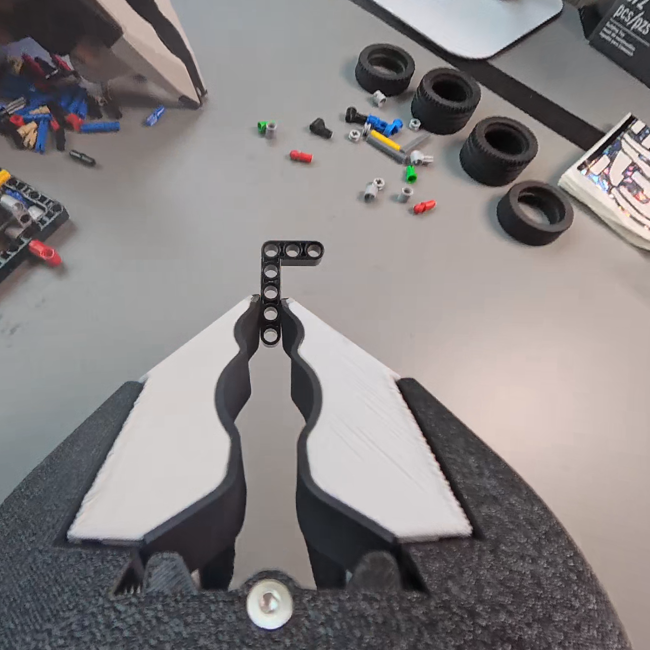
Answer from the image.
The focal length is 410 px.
Query: How far from the camera would you say the spot at 287,361 is? Answer in cm. No need to be exact. Leave out the unit.
Result: 21
Query: Range to the spot at 599,75? Answer in cm. No need to be exact. Leave out the unit.
Result: 39
Query: Answer this for the image: the spot at 506,405 closer to the camera than the spot at 552,80?
Result: yes
